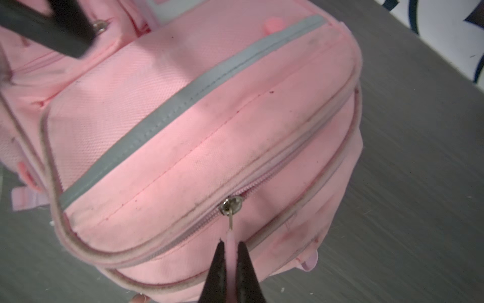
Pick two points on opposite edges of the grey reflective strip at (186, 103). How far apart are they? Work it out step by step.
True size: about 17.8 cm
Opposite edges: (66, 189), (308, 17)
Size in pixels = sqrt((308 - 66)^2 + (189 - 17)^2) = 297 px
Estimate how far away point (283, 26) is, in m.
0.111
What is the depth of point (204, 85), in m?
0.091
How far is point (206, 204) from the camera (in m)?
0.082
